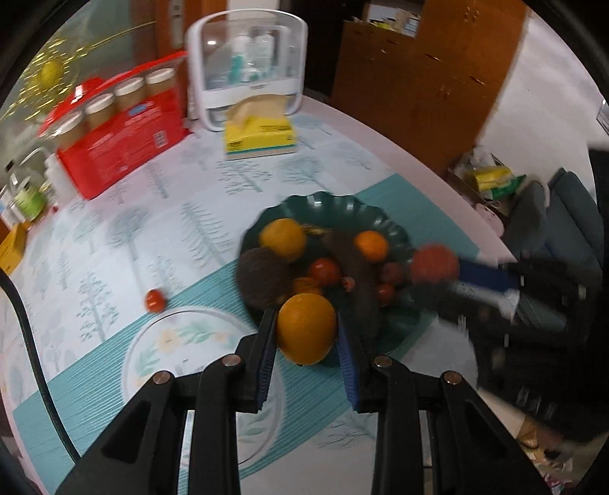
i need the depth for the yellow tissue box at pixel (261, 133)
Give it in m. 0.376 meters
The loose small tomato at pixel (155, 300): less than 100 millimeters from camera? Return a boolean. false
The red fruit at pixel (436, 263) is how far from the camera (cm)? 12.0 centimeters
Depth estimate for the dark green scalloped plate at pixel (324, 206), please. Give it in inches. 13.2 inches
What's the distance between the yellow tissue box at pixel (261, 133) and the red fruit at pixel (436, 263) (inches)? 14.8 inches
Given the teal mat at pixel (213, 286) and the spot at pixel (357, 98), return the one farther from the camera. the spot at pixel (357, 98)
